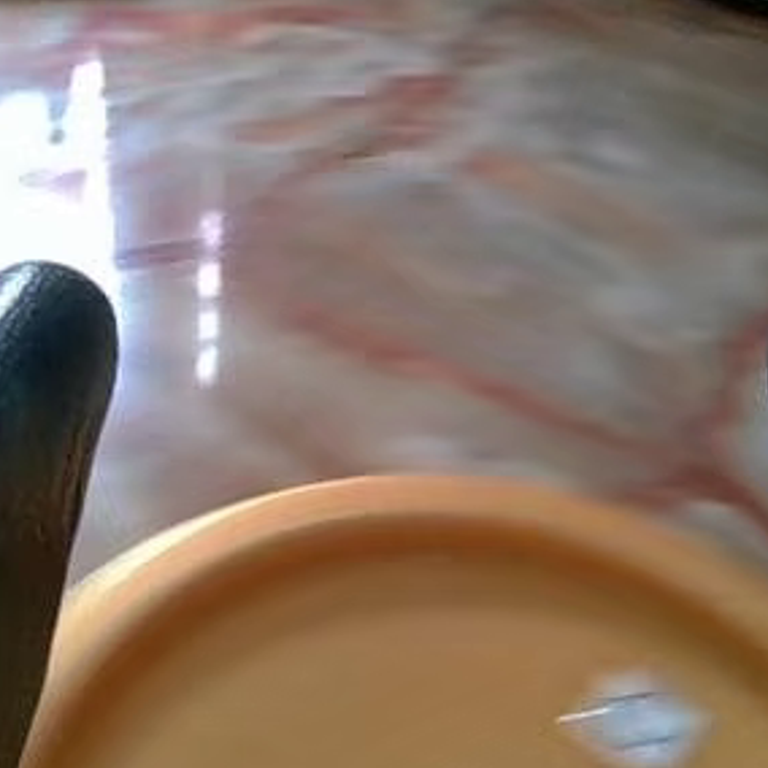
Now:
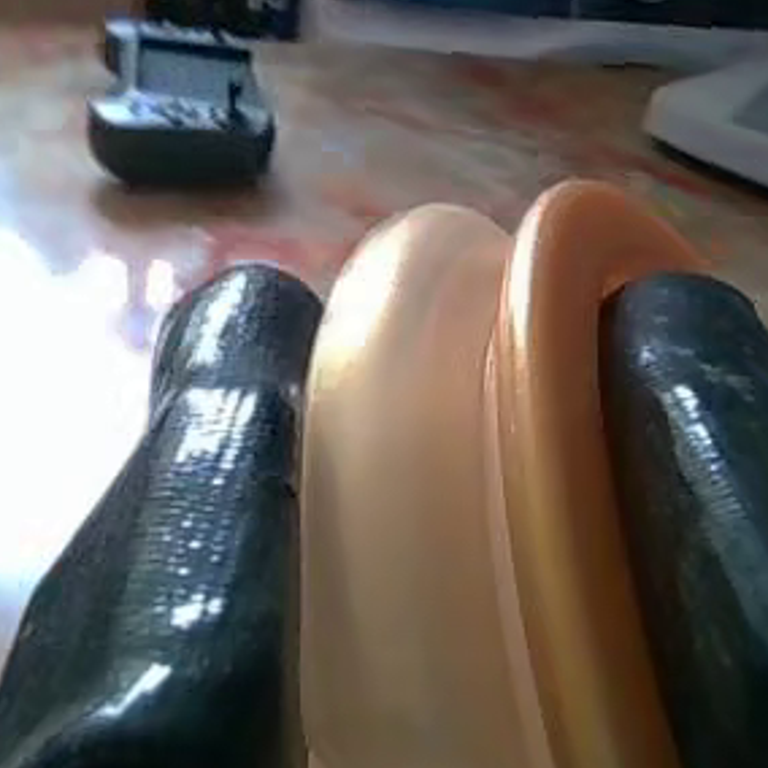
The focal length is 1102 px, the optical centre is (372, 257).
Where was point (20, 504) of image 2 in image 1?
out of view
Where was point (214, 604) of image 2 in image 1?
on the gripper
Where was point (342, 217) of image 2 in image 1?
out of view
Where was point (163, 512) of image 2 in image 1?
on the gripper
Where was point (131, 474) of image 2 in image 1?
on the gripper
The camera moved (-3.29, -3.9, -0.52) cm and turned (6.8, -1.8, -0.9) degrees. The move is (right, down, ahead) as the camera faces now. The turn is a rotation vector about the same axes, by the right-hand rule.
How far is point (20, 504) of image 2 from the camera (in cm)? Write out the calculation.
Same point in image 1: out of view, so can't triangulate
Estimated depth ≈ 30.7 cm
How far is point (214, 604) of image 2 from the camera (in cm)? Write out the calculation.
Same point in image 1: it moves with the camera, so can't triangulate
Estimated depth ≈ 6.0 cm
